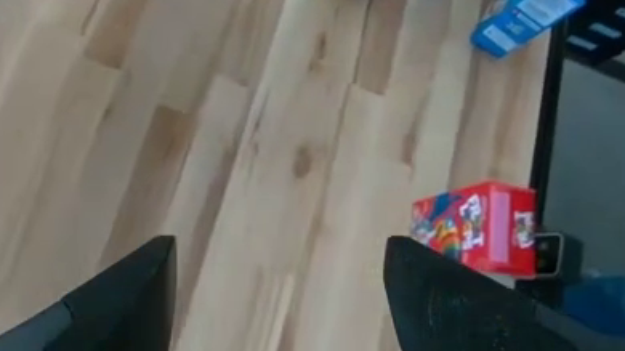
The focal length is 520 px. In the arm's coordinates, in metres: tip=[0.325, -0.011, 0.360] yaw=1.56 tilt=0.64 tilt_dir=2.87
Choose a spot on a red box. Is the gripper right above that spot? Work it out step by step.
Red box: pixel (473, 223)
Where the gripper would land: (174, 302)
Gap right in the picture ≈ 0.237 m
Gap up in the picture ≈ 0.063 m
Picture right, in the arm's axes = (cos(yaw), sin(yaw)) = (cos(1.56), sin(1.56)) = (0.011, 1.000)
Picture up, in the arm's axes = (-sin(yaw), cos(yaw)) = (-1.000, 0.011)
Move = gap right × picture right + gap up × picture up = 0.237 × (0.011, 1.000) + 0.063 × (-1.000, 0.011) = (-0.060, 0.238) m
Goal = tip + move = (0.325, -0.011) + (-0.060, 0.238) = (0.265, 0.227) m
Length of the move = √((-0.060)² + 0.238²) = 0.245 m
Lined up (within 0.02 m)? 0.245 ≥ 0.02, so no
